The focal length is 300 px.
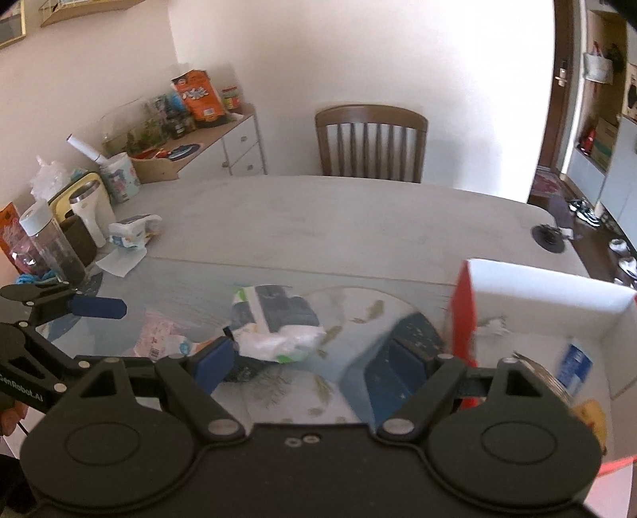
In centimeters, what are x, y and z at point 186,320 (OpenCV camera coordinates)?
(-18.2, 7.0, 39.9)

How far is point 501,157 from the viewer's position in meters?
1.045

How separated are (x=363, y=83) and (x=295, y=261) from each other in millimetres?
949

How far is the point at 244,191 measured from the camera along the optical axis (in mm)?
656

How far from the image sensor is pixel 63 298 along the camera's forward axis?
0.192 meters

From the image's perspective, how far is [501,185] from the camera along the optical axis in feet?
3.705

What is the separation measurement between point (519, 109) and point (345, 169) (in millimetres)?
846

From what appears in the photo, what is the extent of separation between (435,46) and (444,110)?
10.90 inches

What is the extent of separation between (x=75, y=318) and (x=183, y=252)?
257 mm

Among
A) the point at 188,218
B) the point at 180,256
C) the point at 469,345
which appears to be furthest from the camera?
the point at 188,218

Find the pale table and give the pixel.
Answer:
[339, 223]

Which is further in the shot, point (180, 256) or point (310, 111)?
point (310, 111)

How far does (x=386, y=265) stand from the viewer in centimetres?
44.1

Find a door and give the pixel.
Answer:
(565,88)

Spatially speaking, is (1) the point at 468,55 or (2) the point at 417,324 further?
(1) the point at 468,55

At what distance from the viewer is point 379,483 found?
0.041 metres

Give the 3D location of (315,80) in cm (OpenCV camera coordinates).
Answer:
(1.0, -79.1, 103.8)

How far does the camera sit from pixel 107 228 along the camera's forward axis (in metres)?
0.569

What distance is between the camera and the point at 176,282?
0.460 meters
